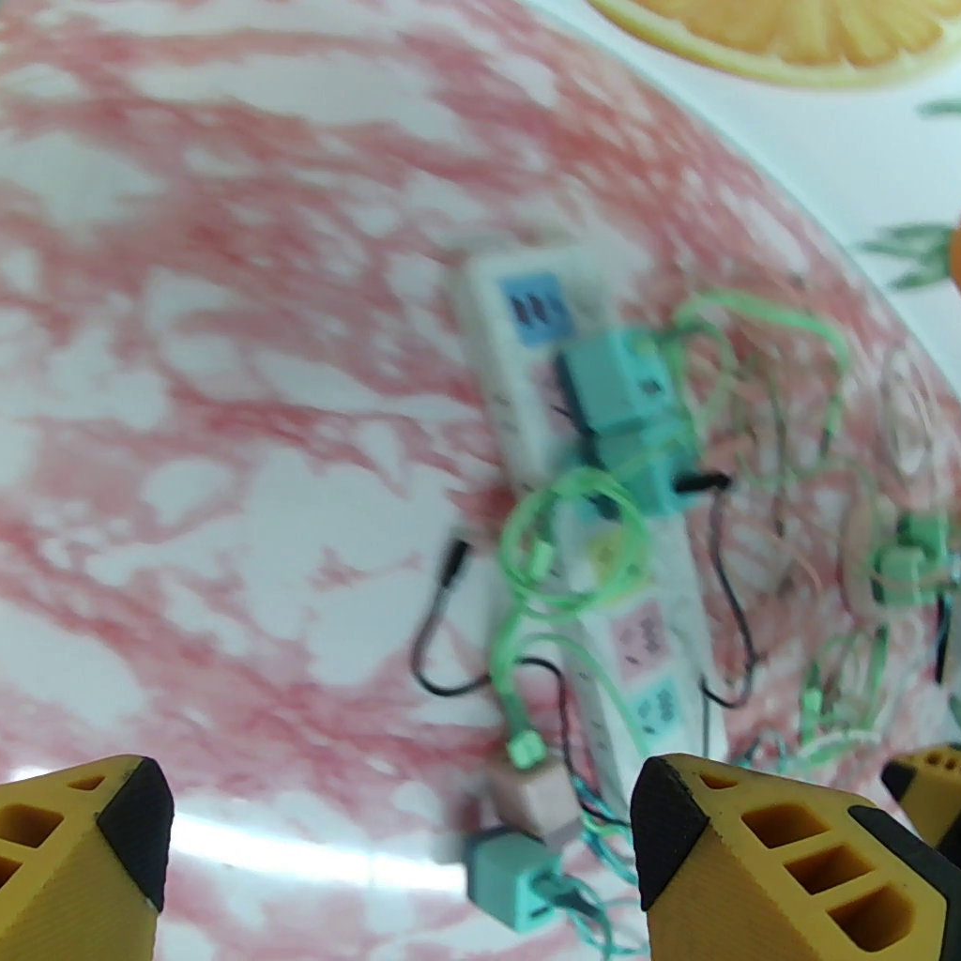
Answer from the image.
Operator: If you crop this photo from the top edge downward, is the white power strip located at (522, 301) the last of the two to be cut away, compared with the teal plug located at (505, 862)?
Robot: no
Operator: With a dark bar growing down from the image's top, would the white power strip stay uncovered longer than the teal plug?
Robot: no
